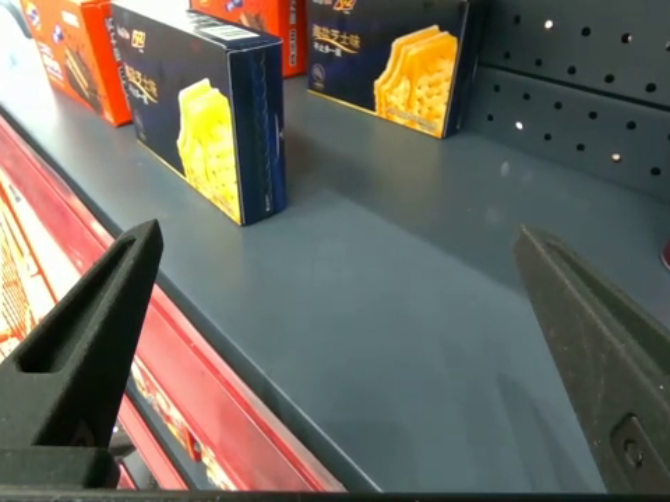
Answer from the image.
depth of the surface at (x=85, y=149) (centimetres)	36
further back: the surface at (x=323, y=42) or the surface at (x=653, y=239)	surface at (x=323, y=42)
the surface at (x=378, y=345) observed depth (centimetres)	22
the surface at (x=332, y=426) distance from viewpoint (centimetres)	19
the surface at (x=313, y=320) camera depth (centimetres)	23
the surface at (x=418, y=154) distance to camera (centimetres)	37
